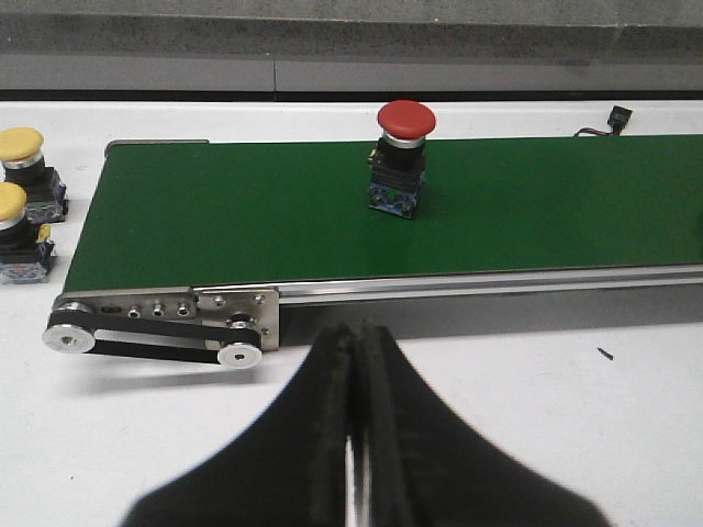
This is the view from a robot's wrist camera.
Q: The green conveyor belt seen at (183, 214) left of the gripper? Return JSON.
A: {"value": true}
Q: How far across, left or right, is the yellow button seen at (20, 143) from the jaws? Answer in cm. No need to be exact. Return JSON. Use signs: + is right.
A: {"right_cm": -25}
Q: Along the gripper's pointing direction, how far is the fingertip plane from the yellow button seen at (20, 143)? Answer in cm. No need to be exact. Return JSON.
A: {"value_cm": 32}
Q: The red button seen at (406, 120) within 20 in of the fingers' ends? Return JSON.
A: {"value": true}
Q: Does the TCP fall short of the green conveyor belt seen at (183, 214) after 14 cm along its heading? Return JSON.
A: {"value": true}
